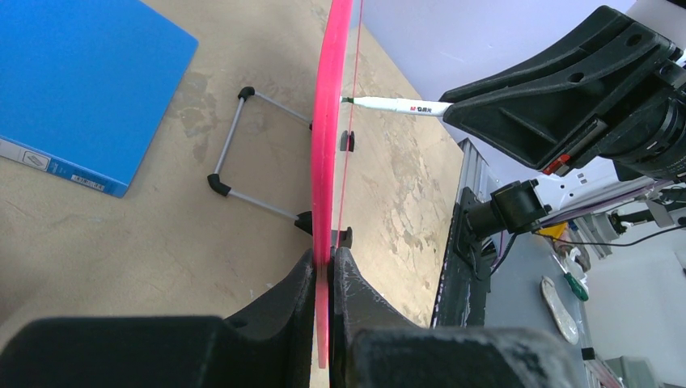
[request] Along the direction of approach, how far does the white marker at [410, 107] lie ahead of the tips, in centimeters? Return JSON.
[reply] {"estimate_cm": 11.9}
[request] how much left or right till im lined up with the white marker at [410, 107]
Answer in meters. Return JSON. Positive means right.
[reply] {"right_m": 0.049}
